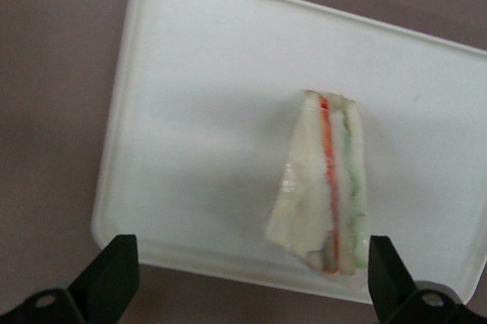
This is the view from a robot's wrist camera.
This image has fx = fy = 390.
What size is the sandwich at (323, 186) along its longest edge in cm? Answer in a sentence. Answer: The actual length of the sandwich at (323, 186) is close to 15.6 centimeters.
Before I do anything, I need to know how wide the sandwich at (323, 186) is. (in cm) Answer in a sentence. Answer: A grasp on the sandwich at (323, 186) requires a jaw opening of about 7.8 centimeters.
